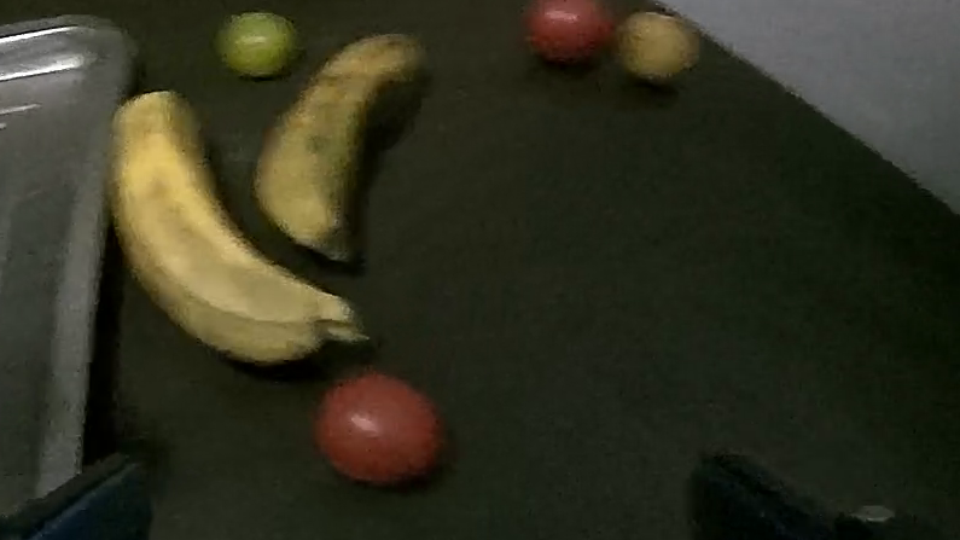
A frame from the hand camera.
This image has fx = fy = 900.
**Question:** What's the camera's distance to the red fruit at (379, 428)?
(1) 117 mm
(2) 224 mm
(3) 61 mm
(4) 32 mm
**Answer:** 2

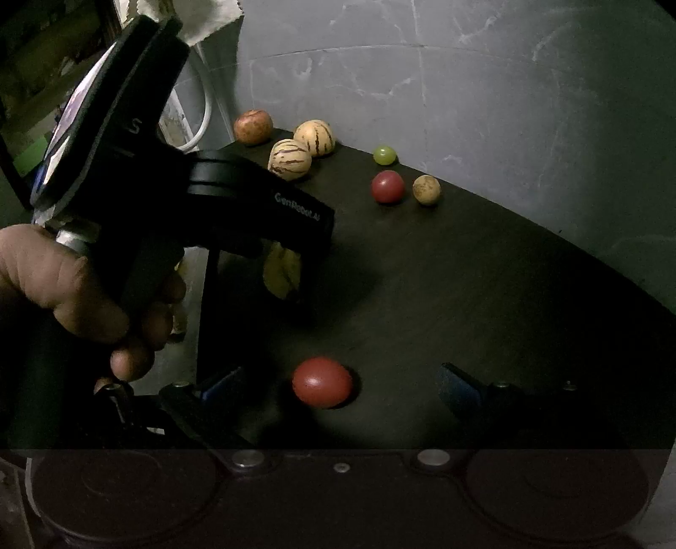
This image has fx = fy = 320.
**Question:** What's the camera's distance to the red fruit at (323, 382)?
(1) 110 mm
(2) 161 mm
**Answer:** 2

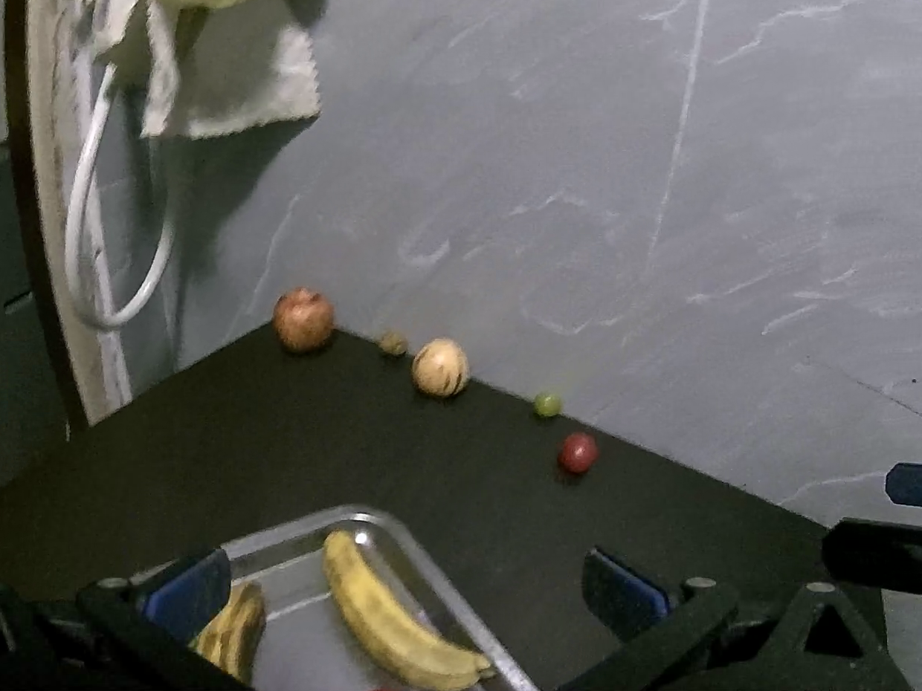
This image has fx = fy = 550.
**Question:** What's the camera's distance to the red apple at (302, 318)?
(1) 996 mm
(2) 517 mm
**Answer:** 2

